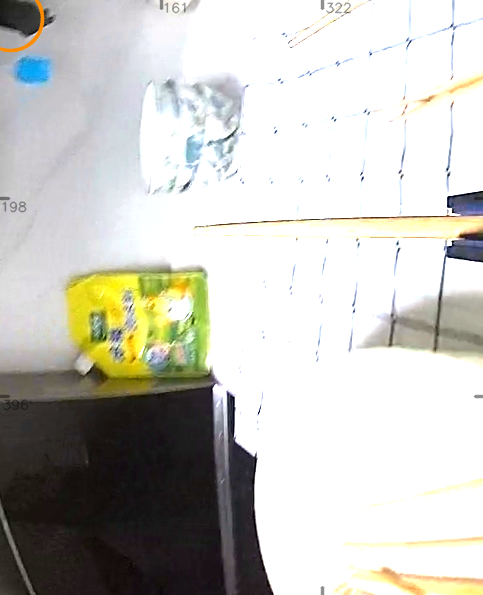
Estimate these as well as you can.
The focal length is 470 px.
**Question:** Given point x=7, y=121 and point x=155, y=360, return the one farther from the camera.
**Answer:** point x=155, y=360

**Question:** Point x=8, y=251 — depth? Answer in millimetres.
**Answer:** 499

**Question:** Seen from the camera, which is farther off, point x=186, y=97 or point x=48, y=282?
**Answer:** point x=48, y=282

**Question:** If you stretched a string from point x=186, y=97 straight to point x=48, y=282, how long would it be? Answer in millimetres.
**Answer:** 273

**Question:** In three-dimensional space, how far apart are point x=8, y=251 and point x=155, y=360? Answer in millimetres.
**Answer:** 220

